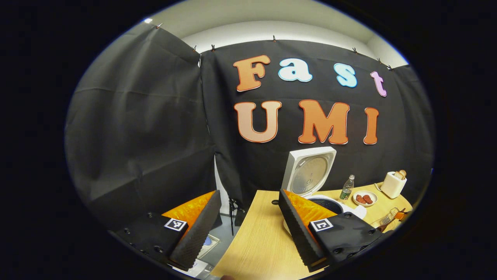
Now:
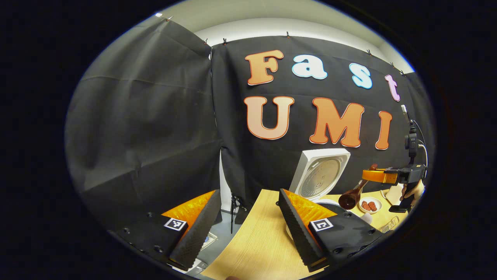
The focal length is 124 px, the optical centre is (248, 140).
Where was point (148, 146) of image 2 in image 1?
[148, 155]
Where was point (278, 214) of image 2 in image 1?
[275, 212]
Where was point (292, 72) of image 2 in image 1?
[279, 76]
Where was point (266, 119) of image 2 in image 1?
[256, 124]
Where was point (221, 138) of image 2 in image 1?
[214, 144]
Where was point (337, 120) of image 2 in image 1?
[324, 120]
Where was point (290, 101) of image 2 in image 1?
[278, 105]
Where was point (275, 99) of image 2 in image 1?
[263, 104]
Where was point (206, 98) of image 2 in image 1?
[198, 105]
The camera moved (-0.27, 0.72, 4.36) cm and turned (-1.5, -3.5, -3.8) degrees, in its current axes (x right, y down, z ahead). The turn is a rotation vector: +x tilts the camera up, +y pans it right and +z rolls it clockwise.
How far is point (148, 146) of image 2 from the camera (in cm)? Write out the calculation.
Match in image 1: (148, 155)
Lens distortion: too large to triangulate
Depth ≈ 40.5 cm
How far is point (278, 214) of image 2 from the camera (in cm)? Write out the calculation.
Match in image 1: (275, 212)
Lens distortion: too large to triangulate
Depth ≈ 52.5 cm
